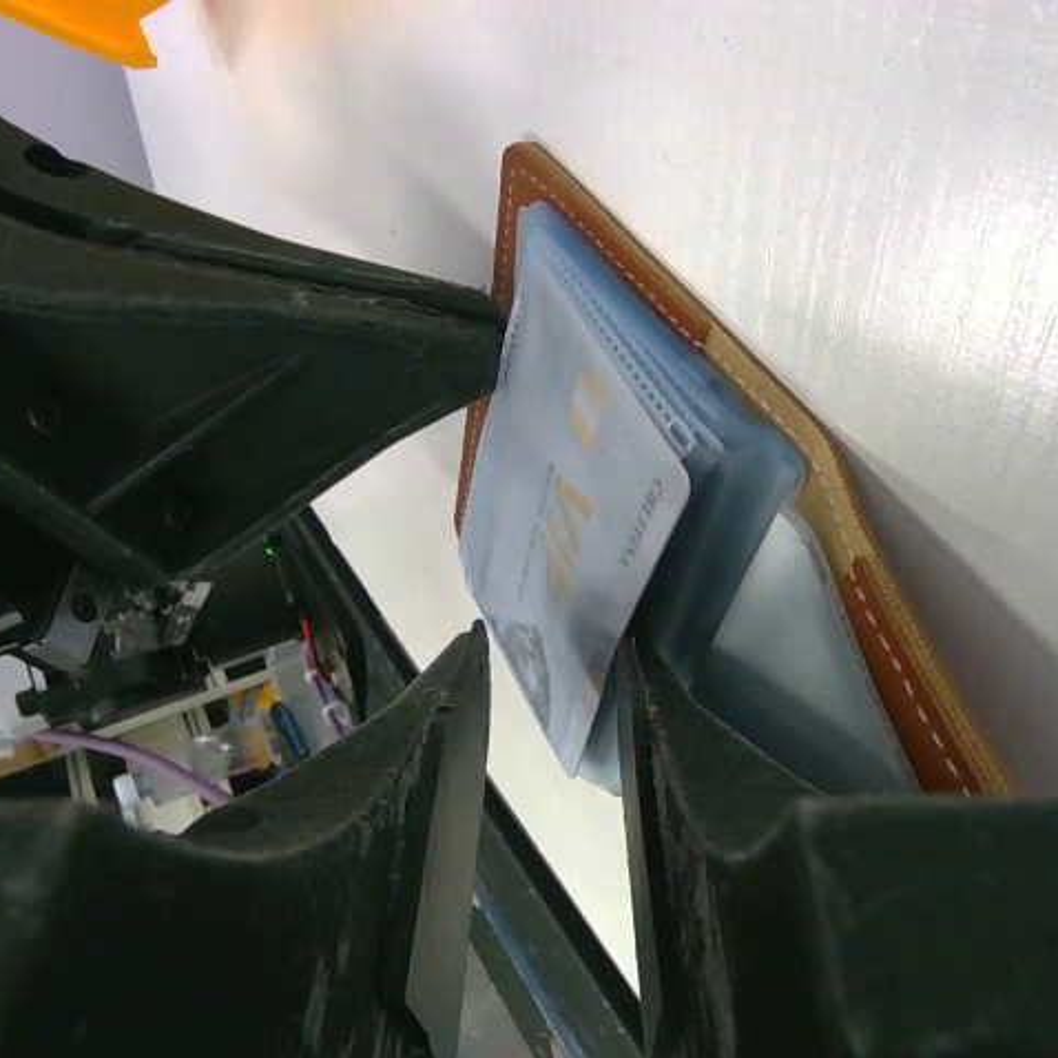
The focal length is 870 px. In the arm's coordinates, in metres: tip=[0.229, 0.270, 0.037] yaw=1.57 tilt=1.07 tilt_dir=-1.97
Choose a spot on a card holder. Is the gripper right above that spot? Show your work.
Card holder: at (948, 753)
Spot straight below the gripper: (575, 642)
Error right in the picture ≈ 0.064 m
Error up in the picture ≈ 0.019 m (as if seen from straight overhead; perspective puts the point's pixel below the landing spot)
Picture right, in the arm's axes = (cos(yaw), sin(yaw)) = (cos(1.57), sin(1.57)) = (0.001, 1.000)
Picture up, in the arm's axes = (-sin(yaw), cos(yaw)) = (-1.000, 0.001)
Move = error right × picture right + error up × picture up = 0.064 × (0.001, 1.000) + 0.019 × (-1.000, 0.001) = (-0.019, 0.064) m
Goal = tip + move = (0.229, 0.270) + (-0.019, 0.064) = (0.210, 0.334) m
Distance to move = √((-0.019)² + 0.064²) = 0.067 m
Lined up (within 0.02 m)? 0.067 ≥ 0.02, so no
